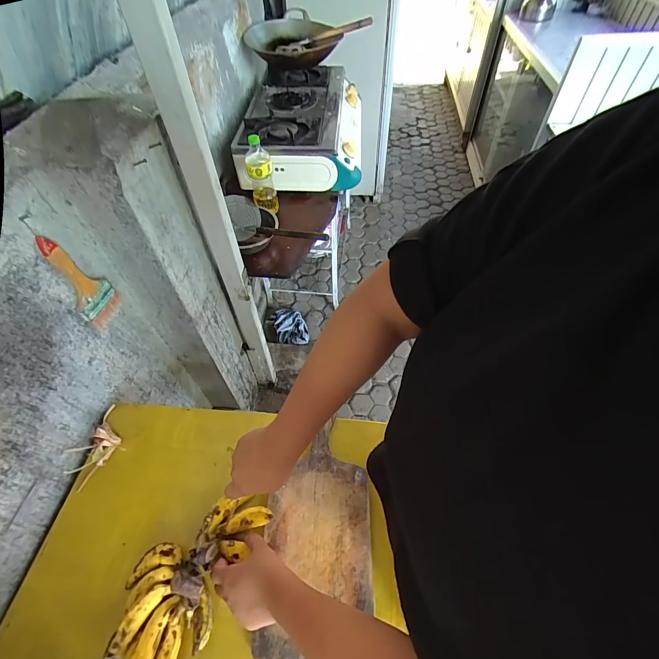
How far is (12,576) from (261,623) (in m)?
0.428

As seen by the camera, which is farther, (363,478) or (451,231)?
(363,478)

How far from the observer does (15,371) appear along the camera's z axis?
0.527 m

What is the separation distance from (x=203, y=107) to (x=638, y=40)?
183.0cm

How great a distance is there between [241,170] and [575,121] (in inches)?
60.80

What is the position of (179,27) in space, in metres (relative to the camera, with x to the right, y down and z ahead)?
(-0.457, -0.921, 1.037)

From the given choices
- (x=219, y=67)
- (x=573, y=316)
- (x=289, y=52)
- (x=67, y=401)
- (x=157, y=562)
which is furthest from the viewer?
(x=289, y=52)

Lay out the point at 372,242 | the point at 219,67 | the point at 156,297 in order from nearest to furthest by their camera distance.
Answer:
the point at 156,297, the point at 219,67, the point at 372,242

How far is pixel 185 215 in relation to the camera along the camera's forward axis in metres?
0.797

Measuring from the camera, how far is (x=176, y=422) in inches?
26.72

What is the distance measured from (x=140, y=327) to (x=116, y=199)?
0.348 metres

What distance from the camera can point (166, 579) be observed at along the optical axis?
49.3 cm

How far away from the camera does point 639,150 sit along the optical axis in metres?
0.178

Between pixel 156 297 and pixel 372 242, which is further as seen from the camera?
pixel 372 242

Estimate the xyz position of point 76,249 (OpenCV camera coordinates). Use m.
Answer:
(-0.473, -0.149, 0.634)

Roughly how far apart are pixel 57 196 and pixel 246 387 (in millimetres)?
911

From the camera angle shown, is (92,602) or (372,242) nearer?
(92,602)

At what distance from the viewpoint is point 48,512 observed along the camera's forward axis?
1.964 ft

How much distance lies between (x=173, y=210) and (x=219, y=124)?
72.7 cm

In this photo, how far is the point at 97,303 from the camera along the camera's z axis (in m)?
0.665

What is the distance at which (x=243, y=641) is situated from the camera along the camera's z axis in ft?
1.566

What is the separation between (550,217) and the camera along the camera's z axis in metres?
0.209

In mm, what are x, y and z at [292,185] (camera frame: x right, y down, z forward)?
(-136, -524, 1239)
